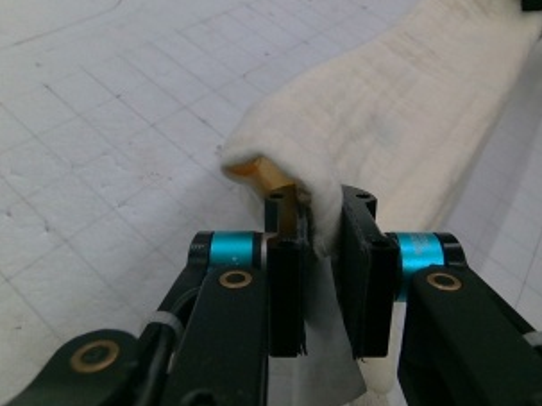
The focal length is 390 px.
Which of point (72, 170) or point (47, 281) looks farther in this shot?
point (72, 170)

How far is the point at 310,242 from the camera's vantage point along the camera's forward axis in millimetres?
98

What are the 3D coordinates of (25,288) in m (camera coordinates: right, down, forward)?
(-0.077, 0.027, 0.122)

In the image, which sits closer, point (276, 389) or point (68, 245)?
point (276, 389)

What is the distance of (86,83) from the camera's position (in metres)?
0.18

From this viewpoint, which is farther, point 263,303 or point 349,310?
point 349,310

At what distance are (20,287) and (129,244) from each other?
3.5 centimetres

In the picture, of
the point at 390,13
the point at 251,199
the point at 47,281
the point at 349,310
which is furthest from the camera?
the point at 390,13

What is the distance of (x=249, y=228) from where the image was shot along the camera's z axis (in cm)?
15.0

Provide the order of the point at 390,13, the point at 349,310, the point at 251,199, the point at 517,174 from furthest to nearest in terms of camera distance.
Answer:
the point at 390,13
the point at 517,174
the point at 251,199
the point at 349,310

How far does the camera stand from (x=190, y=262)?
3.34 inches

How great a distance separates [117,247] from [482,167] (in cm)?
18.5

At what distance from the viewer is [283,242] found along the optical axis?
0.267ft

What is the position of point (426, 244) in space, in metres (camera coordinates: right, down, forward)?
(0.033, 0.009, 0.082)

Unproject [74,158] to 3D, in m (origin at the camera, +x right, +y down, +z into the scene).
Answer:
(-0.078, -0.018, 0.153)

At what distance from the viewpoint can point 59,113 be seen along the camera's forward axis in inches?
6.48

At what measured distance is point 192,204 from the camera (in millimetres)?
153

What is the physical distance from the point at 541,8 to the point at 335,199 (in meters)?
0.26

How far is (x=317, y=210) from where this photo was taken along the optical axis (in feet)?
0.32

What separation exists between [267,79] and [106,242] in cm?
12.2

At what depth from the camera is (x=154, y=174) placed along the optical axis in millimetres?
157

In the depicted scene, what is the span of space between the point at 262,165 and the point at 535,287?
14.4cm

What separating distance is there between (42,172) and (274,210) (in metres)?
0.10
